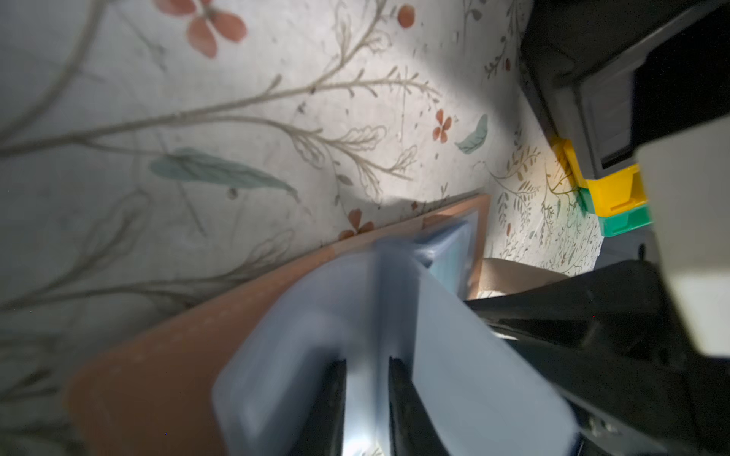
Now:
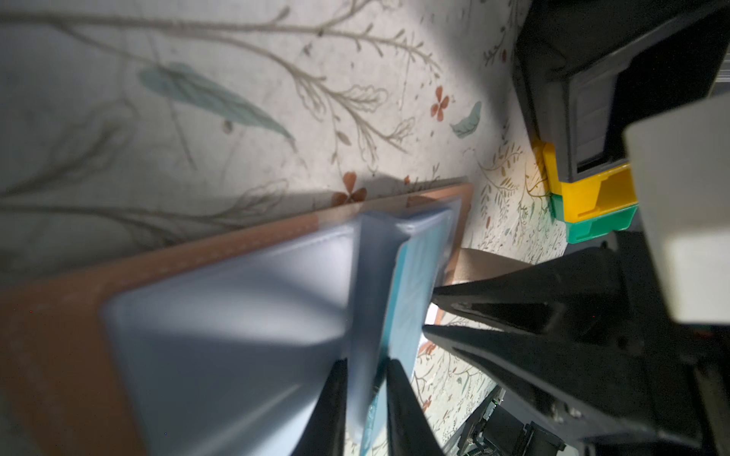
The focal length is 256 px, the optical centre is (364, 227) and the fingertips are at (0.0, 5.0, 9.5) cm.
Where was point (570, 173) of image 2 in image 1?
[595, 170]
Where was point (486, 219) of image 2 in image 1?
[506, 227]
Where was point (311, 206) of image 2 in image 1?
[317, 248]
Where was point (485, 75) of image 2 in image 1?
[489, 88]
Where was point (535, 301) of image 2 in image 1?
[567, 317]
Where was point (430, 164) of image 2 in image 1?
[438, 185]
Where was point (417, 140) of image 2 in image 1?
[421, 165]
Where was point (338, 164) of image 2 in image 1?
[342, 205]
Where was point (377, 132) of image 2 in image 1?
[378, 167]
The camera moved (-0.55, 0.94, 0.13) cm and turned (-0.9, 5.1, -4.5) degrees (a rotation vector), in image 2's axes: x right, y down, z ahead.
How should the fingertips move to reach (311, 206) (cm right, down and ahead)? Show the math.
In image 1: (317, 248)
Lens distortion: small, but non-square pixels can throw off triangulation
Depth by eye ≈ 7.6 cm
Right of the camera = (x − centre x) × depth ÷ focal length = (311 − 364) × 7.6 ÷ 256 = -1.6 cm
Down from the camera = (y − centre y) × depth ÷ focal length = (206 − 227) × 7.6 ÷ 256 = -0.6 cm
Offset = (right, down, depth) − fingertips = (-1.6, -0.6, 7.6) − (0.0, 5.0, 9.5) = (-1.6, -5.6, -1.9) cm
Would closing now pinch that exact spot? no
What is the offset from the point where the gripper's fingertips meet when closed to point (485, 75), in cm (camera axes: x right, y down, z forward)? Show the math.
In image 1: (489, 88)
Lens distortion: small
Corrected for the turn = (489, 88) rotated by (0.9, -5.1, 4.5) degrees = (473, 98)
Shift in y = 98 − 75 = 23 px
Pixels from centre = 98 − 227 = -129 px
Depth = (focal length × move down − pixels from centre × move ahead) ÷ shift = (256 × 0.94 − (-129) × 0.13) ÷ 23 = (240.64 − (-16.77)) ÷ 23 = 257.41 ÷ 23 = 11.2 cm
Right of the camera ≈ 5.3 cm
Down from the camera ≈ -6.2 cm
Offset = (right, down, depth) − fingertips = (5.3, -6.2, 11.2) − (0.0, 5.0, 9.5) = (5.3, -11.2, 1.7) cm
Would closing now pinch that exact spot? no
